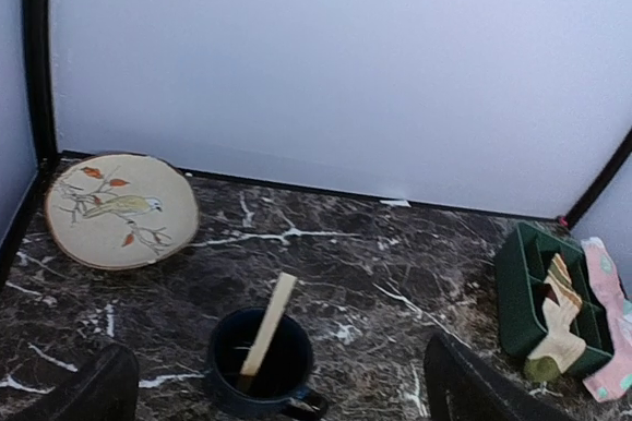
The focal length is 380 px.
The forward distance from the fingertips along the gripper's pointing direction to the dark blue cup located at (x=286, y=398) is 3.8 in.
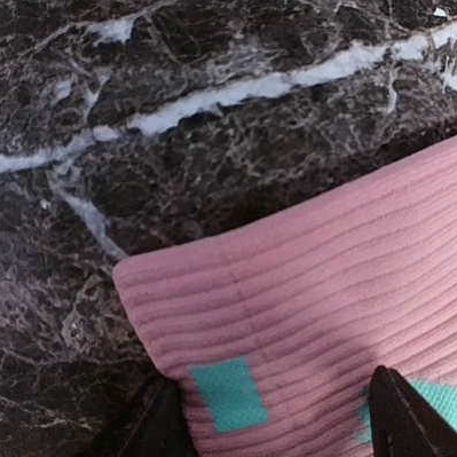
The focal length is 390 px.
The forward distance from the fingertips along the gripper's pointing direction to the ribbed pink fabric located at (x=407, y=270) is 0.6 in.
